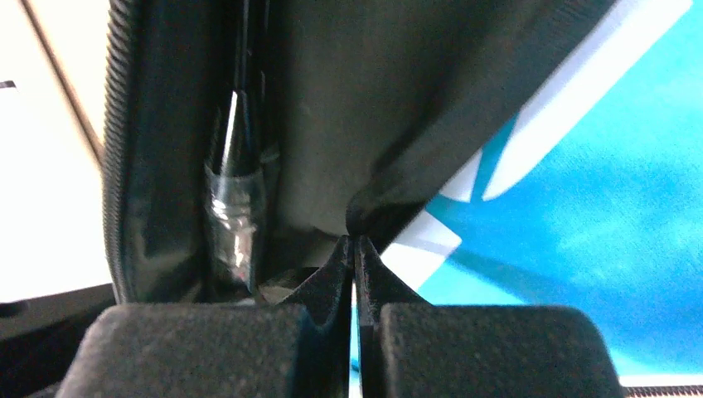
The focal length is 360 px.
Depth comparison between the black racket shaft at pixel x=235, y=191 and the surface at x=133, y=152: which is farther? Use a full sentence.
Of the two, the black racket shaft at pixel x=235, y=191 and the surface at x=133, y=152, the farther is the black racket shaft at pixel x=235, y=191.
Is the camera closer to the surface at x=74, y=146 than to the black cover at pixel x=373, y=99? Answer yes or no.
No
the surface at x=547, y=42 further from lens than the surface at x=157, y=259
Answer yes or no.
No
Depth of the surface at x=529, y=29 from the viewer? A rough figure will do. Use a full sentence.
Looking through the camera, the surface at x=529, y=29 is about 9 centimeters away.
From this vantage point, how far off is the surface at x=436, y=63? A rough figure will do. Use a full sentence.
Relative to the camera, the surface at x=436, y=63 sits at a depth of 11 centimeters.
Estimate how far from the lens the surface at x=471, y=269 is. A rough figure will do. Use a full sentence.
The surface at x=471, y=269 lies at roughly 14 centimeters from the camera.
